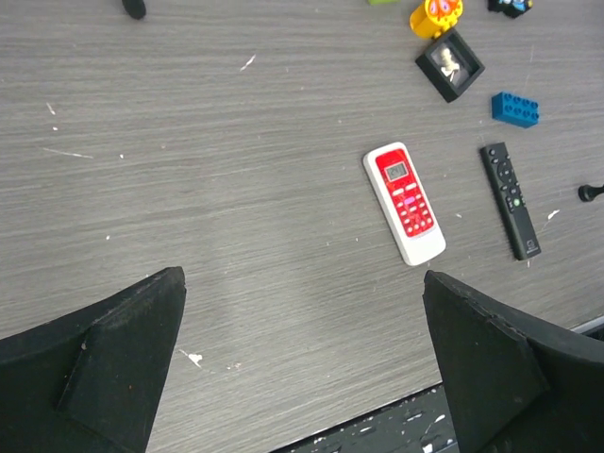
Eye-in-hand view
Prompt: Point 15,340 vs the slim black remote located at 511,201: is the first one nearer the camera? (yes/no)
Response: yes

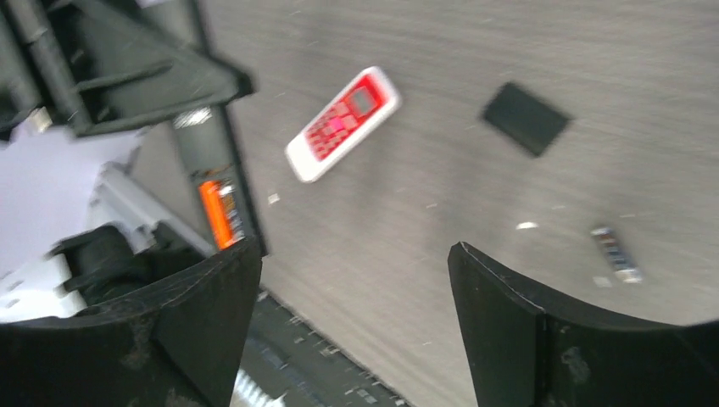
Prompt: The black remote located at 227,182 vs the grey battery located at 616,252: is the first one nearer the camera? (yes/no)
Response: yes

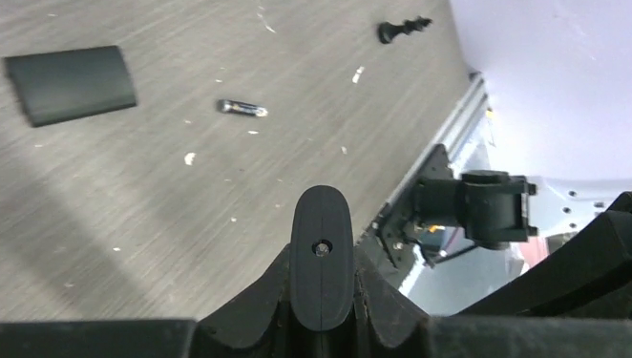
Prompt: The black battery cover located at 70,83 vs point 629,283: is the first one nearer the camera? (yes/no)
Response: no

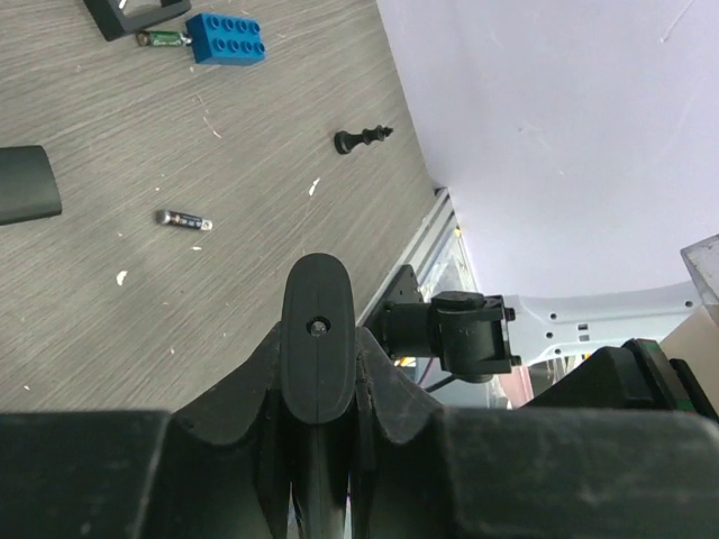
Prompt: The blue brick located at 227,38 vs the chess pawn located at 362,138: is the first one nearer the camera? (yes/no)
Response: yes

